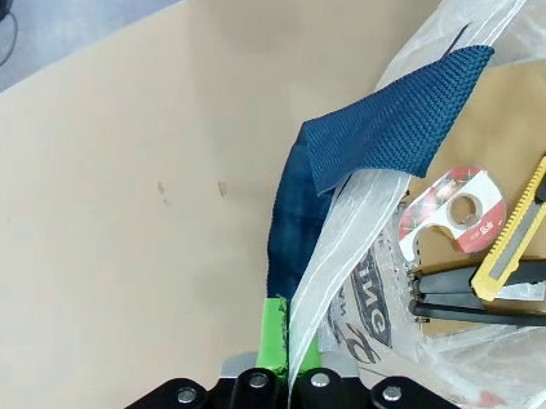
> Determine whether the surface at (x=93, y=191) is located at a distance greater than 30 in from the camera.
no
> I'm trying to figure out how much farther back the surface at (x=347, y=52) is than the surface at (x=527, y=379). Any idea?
3.2 in
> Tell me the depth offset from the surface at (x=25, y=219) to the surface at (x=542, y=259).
-5.9 in
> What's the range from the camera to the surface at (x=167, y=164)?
16.8 in
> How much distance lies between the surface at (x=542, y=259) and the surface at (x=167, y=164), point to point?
13.0 in
